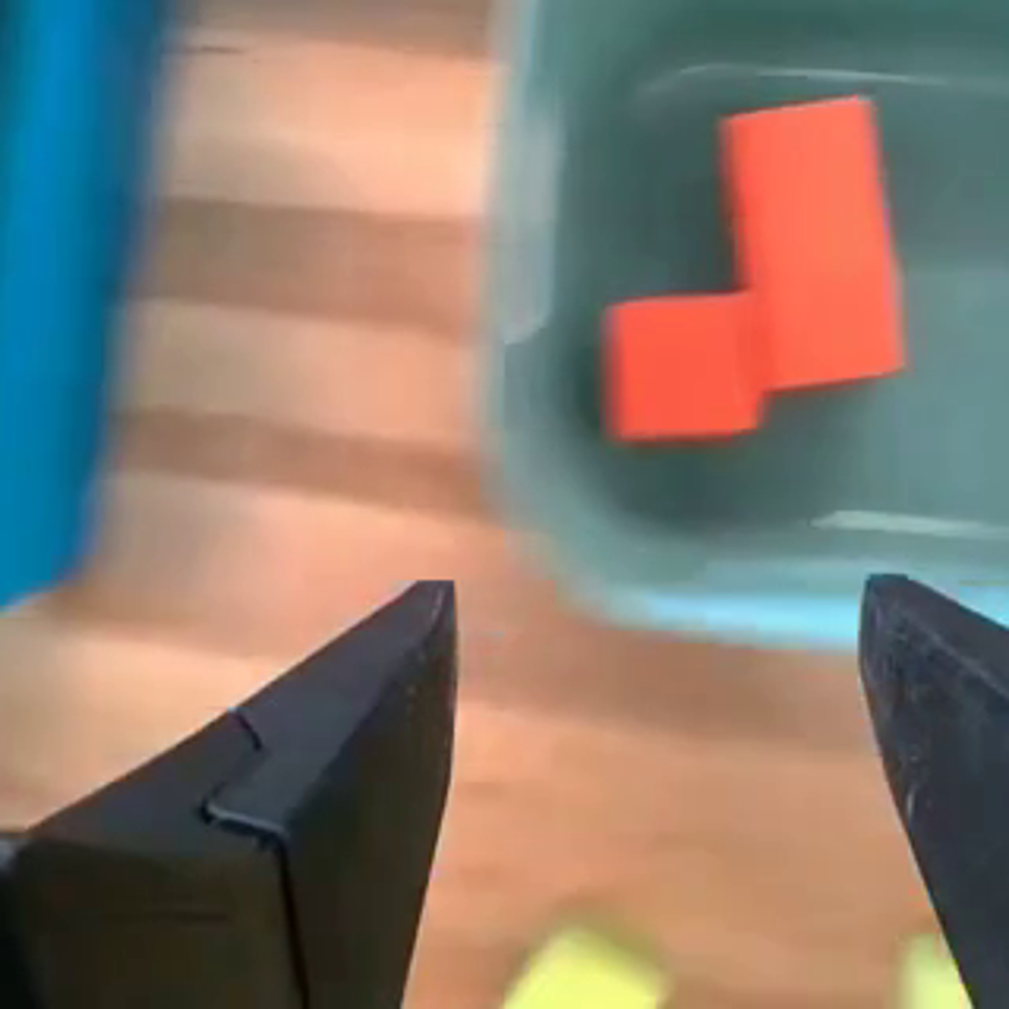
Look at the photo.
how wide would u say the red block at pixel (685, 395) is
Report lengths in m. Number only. 0.031
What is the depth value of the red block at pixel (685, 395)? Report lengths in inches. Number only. 8.7
